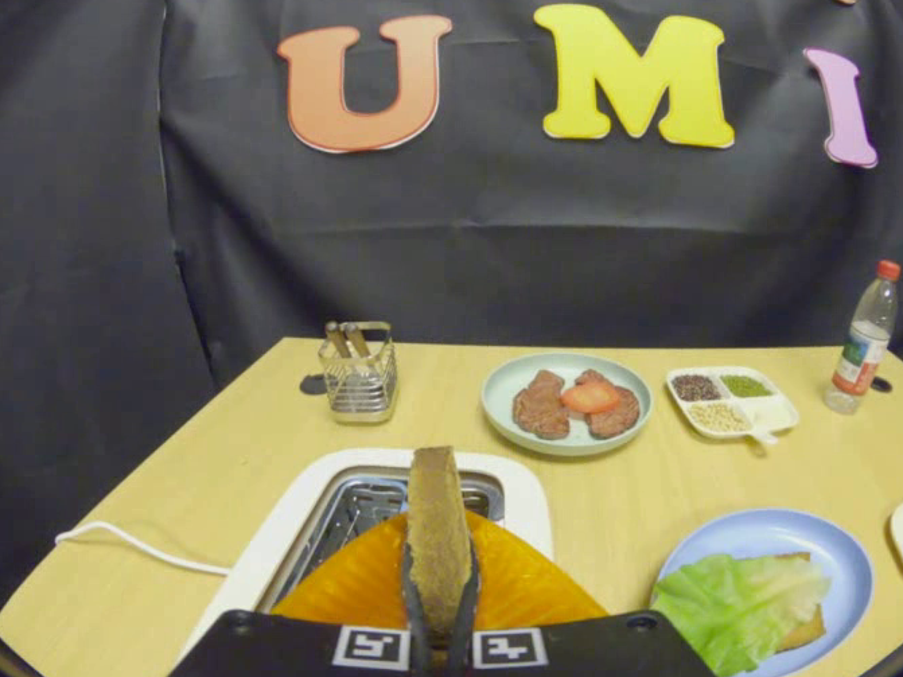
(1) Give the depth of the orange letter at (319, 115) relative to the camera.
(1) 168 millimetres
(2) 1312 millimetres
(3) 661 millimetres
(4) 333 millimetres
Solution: 3
